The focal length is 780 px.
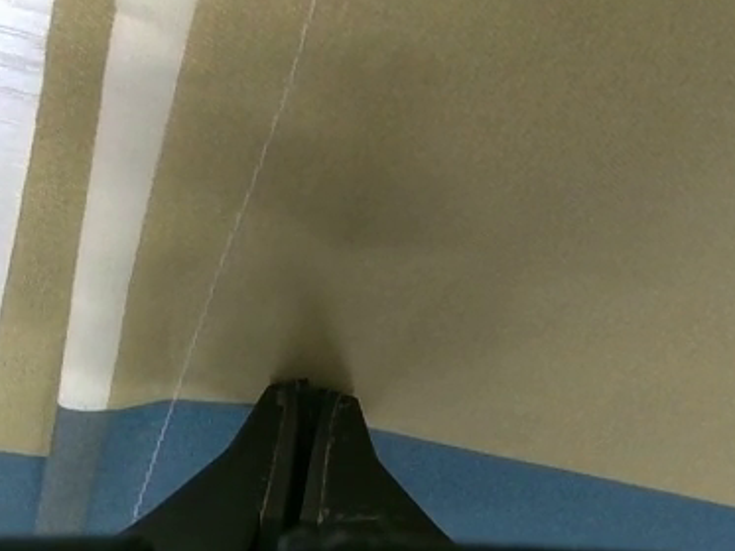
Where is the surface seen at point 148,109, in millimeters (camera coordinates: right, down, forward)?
(-30, -23, 105)

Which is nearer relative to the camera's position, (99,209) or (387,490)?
(387,490)

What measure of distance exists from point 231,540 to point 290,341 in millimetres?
61

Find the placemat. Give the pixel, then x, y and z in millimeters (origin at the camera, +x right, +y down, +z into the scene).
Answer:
(536, 138), at (24, -19, 112)

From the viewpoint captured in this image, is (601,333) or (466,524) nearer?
(601,333)

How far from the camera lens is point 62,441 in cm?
14.9

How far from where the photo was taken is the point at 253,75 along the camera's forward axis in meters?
0.10

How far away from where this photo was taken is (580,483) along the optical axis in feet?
0.55

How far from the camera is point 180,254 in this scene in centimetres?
12.1

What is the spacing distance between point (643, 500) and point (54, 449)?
5.03 inches

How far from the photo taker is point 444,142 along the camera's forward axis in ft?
0.36

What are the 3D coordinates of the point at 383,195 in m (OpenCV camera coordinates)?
(0.002, -0.012, 0.116)

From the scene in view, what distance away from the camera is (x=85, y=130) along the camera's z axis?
0.11 metres

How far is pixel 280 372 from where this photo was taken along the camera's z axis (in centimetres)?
14.0

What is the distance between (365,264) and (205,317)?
29 mm

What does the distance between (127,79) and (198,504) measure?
0.183ft

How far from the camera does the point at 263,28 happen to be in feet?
0.33

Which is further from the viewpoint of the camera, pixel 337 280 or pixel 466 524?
pixel 466 524
